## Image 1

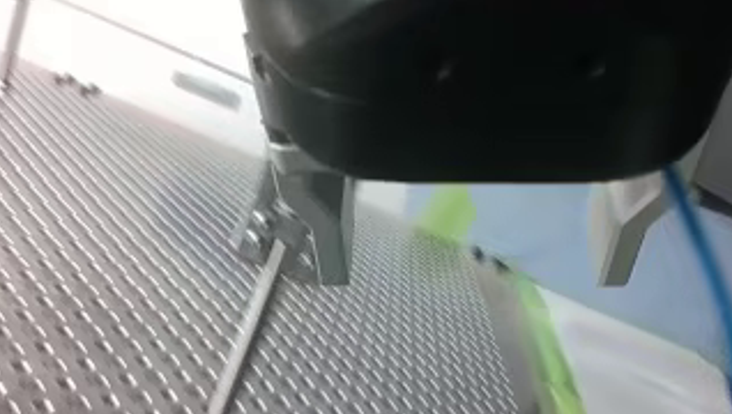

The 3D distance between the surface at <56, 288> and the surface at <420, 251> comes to 0.444m.
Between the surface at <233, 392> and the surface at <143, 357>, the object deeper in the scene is the surface at <143, 357>.
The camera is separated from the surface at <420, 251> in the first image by 0.776m.
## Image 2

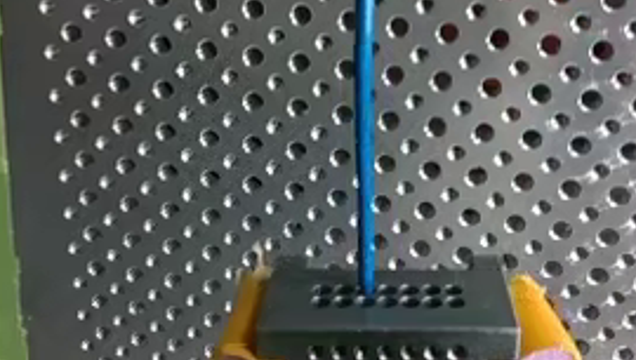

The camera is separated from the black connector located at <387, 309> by 0.106m.
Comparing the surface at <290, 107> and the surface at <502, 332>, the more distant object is the surface at <290, 107>.
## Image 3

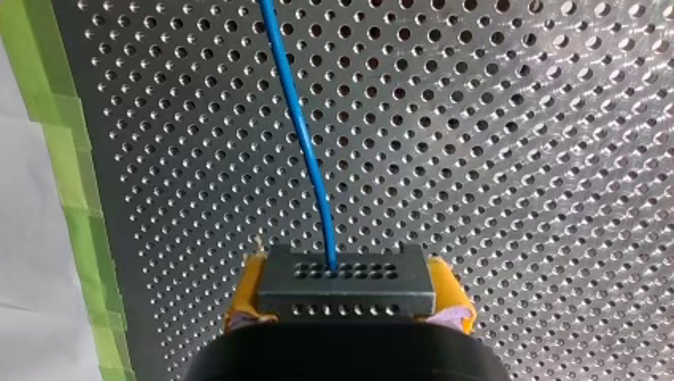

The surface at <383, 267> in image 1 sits 0.659m from the camera.
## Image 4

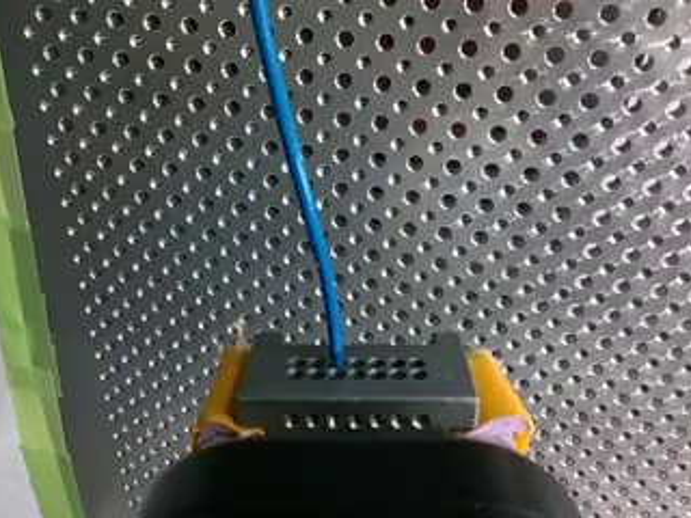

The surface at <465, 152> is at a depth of 0.341m.
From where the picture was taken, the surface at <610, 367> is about 0.392m away.
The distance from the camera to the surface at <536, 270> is 0.368m.
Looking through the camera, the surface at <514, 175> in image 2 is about 0.299m away.
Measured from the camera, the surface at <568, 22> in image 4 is 0.301m away.
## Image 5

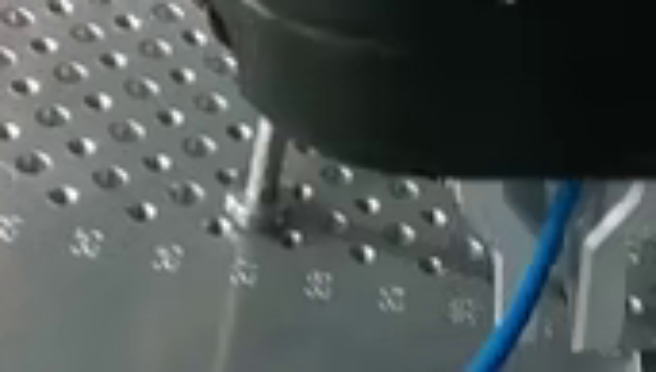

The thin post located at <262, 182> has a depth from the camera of 0.318m.
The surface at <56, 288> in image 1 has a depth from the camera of 0.394m.
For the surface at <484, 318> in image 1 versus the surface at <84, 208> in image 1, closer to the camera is the surface at <84, 208> in image 1.
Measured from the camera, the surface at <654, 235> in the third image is 0.369m away.
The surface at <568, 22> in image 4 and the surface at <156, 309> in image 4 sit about 0.301m from each other.
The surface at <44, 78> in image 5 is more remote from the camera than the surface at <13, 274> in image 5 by 0.054m.
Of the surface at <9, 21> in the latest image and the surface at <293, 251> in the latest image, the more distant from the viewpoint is the surface at <9, 21> in the latest image.
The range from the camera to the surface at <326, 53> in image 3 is 0.334m.
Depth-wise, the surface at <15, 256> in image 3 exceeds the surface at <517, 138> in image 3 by 0.151m.
